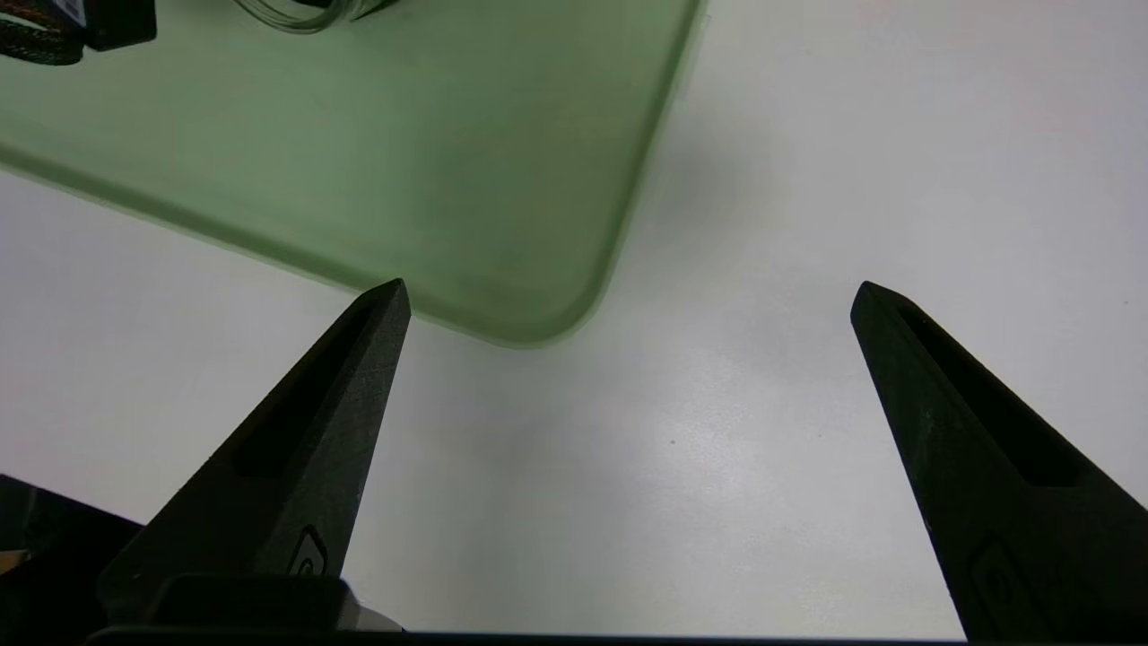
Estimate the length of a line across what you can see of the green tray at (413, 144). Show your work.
Real size ~ 25.8 cm
Edges: (21, 172), (640, 172)
Size in pixels = 640 - 21 = 619 px
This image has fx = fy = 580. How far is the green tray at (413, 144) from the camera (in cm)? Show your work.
Depth = focal length * real size / size in pixels = 580 * 25.8 / 619 = 24.2 cm
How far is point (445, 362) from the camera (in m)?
0.244
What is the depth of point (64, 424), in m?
0.263
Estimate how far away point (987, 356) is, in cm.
22.8
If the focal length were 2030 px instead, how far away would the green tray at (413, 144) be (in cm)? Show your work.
Depth = focal length * real size / size in pixels = 2030 * 25.8 / 619 = 84.6 cm
